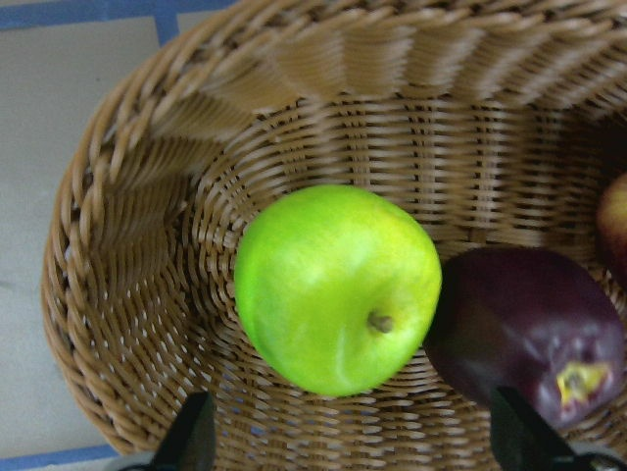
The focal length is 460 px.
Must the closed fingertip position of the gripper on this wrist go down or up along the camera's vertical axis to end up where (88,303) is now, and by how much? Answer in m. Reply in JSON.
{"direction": "up", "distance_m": 0.031}

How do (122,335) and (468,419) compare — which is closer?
(122,335)

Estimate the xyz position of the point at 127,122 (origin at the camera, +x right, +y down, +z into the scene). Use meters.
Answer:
(-0.063, -0.038, 0.154)

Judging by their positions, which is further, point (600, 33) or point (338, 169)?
point (338, 169)

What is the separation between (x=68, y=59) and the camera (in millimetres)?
205

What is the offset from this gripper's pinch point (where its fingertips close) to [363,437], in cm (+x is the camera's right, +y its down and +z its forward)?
(1.5, 5.4, 9.3)

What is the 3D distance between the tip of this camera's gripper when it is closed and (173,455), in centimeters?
6.8

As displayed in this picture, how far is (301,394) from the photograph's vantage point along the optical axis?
0.257 metres

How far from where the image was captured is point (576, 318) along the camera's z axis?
183 mm

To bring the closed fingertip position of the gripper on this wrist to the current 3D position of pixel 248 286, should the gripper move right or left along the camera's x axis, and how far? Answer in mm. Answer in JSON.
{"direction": "left", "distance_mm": 39}

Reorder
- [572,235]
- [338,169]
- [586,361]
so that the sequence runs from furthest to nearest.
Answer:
[572,235] → [338,169] → [586,361]

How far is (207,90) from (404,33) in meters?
0.075

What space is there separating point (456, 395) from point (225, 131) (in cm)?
19.8

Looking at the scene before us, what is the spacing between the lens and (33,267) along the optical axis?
23.1cm

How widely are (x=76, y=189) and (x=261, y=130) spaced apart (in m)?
0.089

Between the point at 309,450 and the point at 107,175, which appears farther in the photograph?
the point at 309,450

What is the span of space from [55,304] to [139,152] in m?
0.064

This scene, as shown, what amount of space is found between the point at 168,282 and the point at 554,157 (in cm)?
20.9

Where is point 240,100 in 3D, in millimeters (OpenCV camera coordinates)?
(-31, -56, 188)

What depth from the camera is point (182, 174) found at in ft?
0.684

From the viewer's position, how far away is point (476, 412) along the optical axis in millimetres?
266

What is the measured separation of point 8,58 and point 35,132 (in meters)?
0.033

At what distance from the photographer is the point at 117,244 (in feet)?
0.613

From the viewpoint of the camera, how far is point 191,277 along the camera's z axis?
235mm

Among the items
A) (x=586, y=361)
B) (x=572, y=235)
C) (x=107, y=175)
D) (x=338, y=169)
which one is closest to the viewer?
(x=107, y=175)

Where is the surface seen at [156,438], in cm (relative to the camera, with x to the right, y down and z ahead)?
(-6.9, 8.8, 19.8)

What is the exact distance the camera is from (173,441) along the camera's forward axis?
0.381ft
